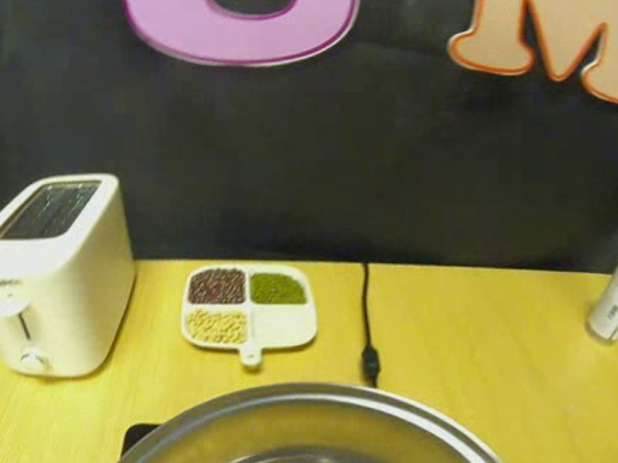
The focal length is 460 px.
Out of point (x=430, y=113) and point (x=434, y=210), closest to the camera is point (x=430, y=113).
